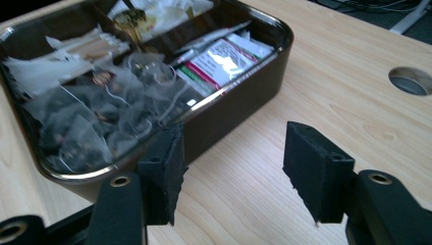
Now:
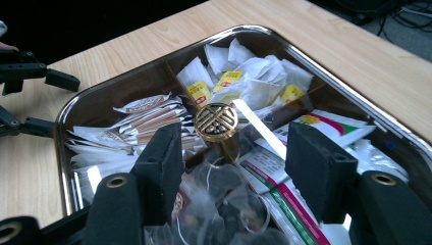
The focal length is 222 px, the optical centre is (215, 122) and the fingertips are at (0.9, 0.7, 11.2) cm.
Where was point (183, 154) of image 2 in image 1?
[110, 55]
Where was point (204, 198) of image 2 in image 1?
[127, 74]
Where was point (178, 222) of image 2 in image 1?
[107, 88]
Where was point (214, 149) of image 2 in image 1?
[137, 49]
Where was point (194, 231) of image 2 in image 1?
[119, 92]
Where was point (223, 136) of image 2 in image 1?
[134, 22]
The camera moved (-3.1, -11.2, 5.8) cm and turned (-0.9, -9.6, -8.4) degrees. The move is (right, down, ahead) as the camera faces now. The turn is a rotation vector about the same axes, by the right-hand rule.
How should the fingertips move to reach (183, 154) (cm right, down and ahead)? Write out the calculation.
Same point in image 1: (110, 55)
Lens distortion: small
With the camera's turn undone = (110, 55) rotated by (0.9, 9.6, 8.4) degrees = (162, 44)
Disparity in y = 44 - 154 = -110 px
Pixels from centre = 44 - 122 = -78 px
Depth = (focal length * move down - pixels from centre * move ahead) / disparity = (222 * (-11.2) - (-78) * 5.8) / (-110) = (-2486.4 - (-452.4)) / (-110) = -2034 / (-110) = 18.5 cm
Right of the camera = (x - centre x) * depth / focal length = (183 - 215) * 18.5 / 222 = -2.7 cm
Down from the camera = (y - centre y) * depth / focal length = (154 - 122) * 18.5 / 222 = 2.7 cm
From the fingertips = (right, down, depth) - fingertips = (-2.7, 2.7, 18.5) - (0.9, 0.7, 11.2) = (-3.6, 2.0, 7.3) cm
Is that point where the fingertips would close? no
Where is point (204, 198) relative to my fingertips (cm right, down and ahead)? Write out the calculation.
Same point in image 1: (127, 74)
Lens distortion: small
With the camera's turn undone = (127, 74) rotated by (0.9, 9.6, 8.4) degrees = (175, 64)
Disparity in y = 64 - 198 = -134 px
Pixels from centre = 64 - 122 = -58 px
Depth = (focal length * move down - pixels from centre * move ahead) / disparity = (222 * (-11.2) - (-58) * 5.8) / (-134) = (-2486.4 - (-336.4)) / (-134) = -2150 / (-134) = 16.0 cm
Right of the camera = (x - centre x) * depth / focal length = (204 - 215) * 16.0 / 222 = -0.8 cm
Down from the camera = (y - centre y) * depth / focal length = (198 - 122) * 16.0 / 222 = 5.5 cm
From the fingertips = (right, down, depth) - fingertips = (-0.8, 5.5, 16.0) - (0.9, 0.7, 11.2) = (-1.7, 4.8, 4.8) cm
Is that point where the fingertips would close? no
